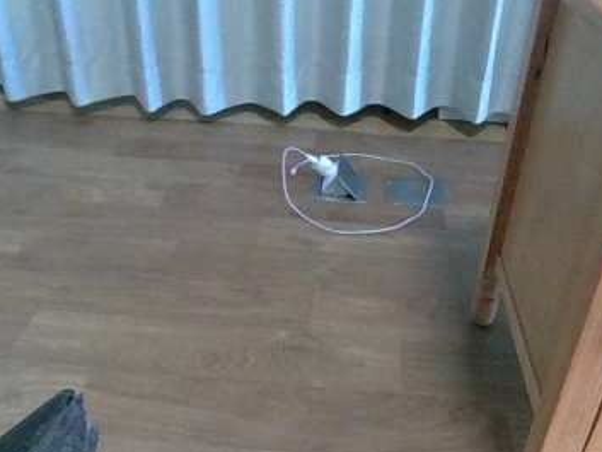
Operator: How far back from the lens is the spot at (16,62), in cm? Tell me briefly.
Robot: The spot at (16,62) appears at a camera distance of 165.3 cm.
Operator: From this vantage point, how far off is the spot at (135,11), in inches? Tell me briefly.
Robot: In this image, the depth of the spot at (135,11) is roughly 61.3 in.
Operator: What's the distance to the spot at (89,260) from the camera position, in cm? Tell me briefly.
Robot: The camera is separated from the spot at (89,260) by 112.7 cm.
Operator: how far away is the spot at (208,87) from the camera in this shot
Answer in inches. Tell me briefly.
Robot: From the lens, the spot at (208,87) is about 64.6 in away.
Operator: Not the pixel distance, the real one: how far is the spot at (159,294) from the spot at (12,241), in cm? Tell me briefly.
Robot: The spot at (159,294) and the spot at (12,241) sit about 31.2 cm from each other.
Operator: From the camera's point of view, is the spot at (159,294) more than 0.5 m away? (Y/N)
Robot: Y
